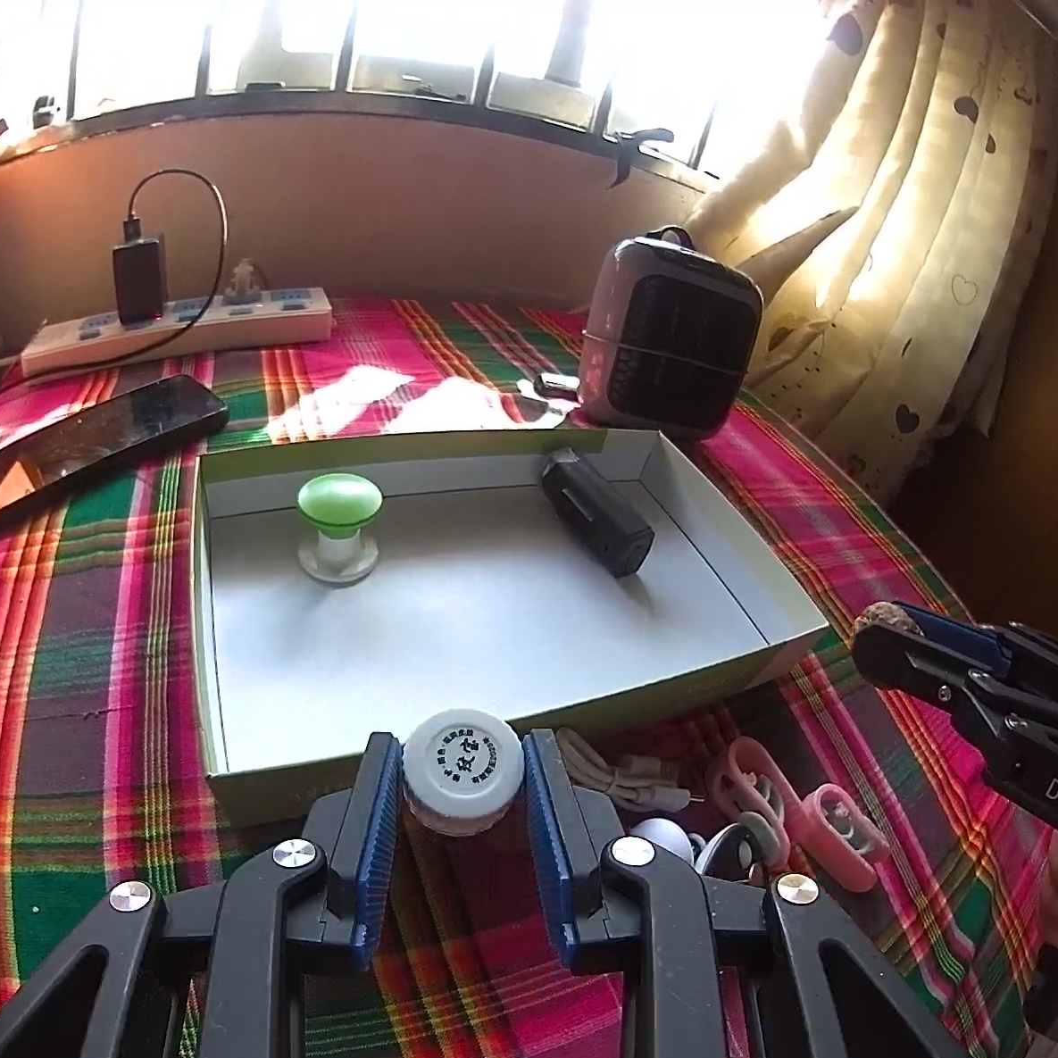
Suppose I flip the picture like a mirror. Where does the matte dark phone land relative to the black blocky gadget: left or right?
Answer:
right
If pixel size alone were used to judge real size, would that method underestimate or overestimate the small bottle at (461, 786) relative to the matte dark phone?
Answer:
overestimate
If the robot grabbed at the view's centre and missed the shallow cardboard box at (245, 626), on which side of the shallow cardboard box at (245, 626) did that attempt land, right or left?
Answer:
right
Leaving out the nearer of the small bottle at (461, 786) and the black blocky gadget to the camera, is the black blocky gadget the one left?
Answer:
yes
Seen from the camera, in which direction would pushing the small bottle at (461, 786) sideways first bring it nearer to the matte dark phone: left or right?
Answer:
left
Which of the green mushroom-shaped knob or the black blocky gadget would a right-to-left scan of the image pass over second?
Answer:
the green mushroom-shaped knob
